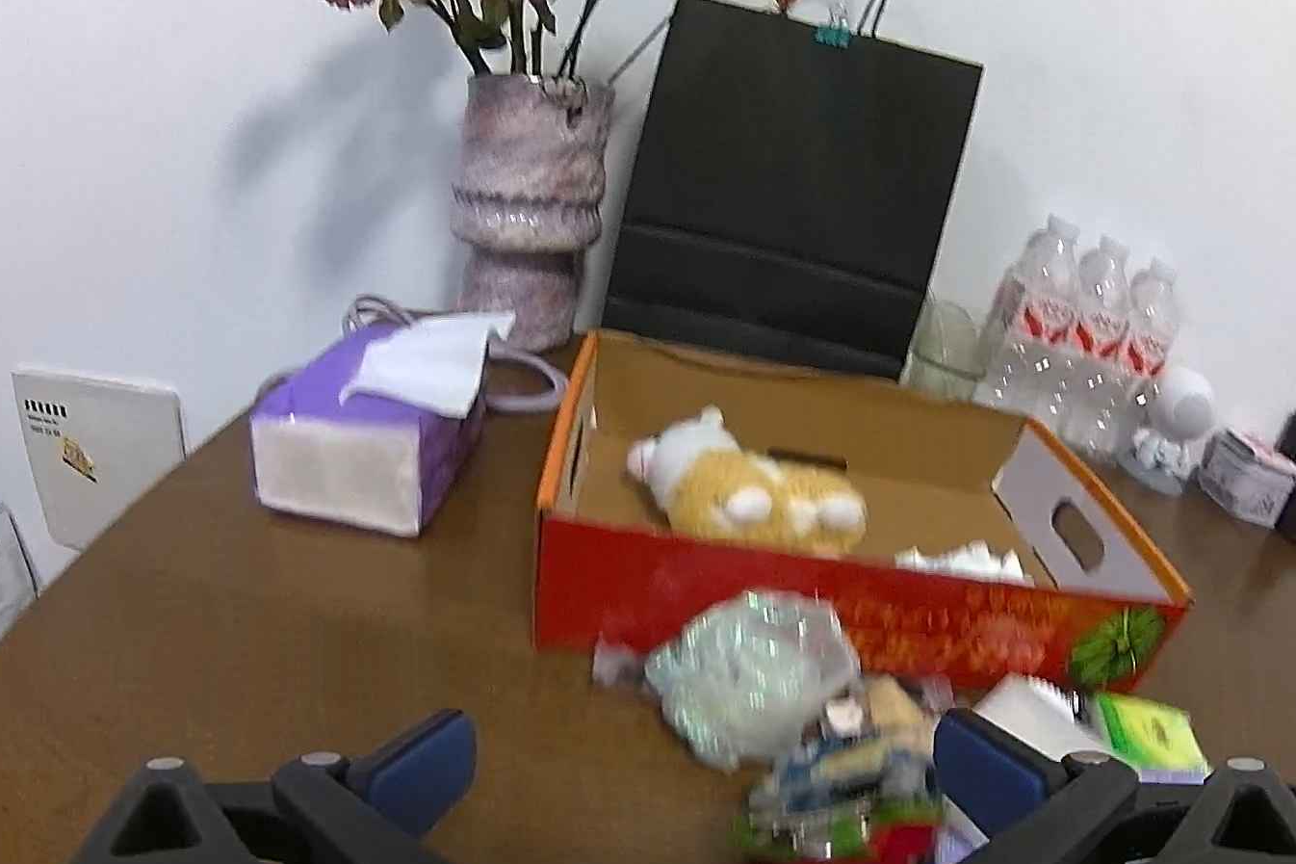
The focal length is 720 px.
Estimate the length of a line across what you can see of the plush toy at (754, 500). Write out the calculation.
True size ≈ 13.6 cm
Edge pixels: (640, 441), (850, 550)
Size in pixels = √((850 - 640)² + (550 - 441)²) = 237 px
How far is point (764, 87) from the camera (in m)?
0.48
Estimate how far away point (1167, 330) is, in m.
0.61
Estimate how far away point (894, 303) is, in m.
0.55
